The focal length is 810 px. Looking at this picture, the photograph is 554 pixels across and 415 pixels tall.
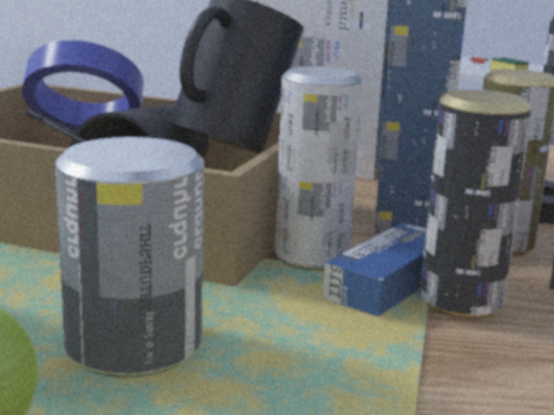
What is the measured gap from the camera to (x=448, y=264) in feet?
1.589

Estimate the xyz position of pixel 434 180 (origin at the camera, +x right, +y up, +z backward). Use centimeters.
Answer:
(9.5, 1.6, -48.4)

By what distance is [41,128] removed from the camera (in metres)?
0.776

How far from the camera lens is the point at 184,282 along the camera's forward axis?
1.345ft

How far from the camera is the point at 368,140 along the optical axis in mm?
769

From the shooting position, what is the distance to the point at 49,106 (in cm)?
68.7

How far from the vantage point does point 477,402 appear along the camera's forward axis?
41.0 cm

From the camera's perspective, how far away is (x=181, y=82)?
1.853 ft

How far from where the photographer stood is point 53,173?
54.9 cm

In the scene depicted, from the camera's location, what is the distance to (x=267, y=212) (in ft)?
1.855
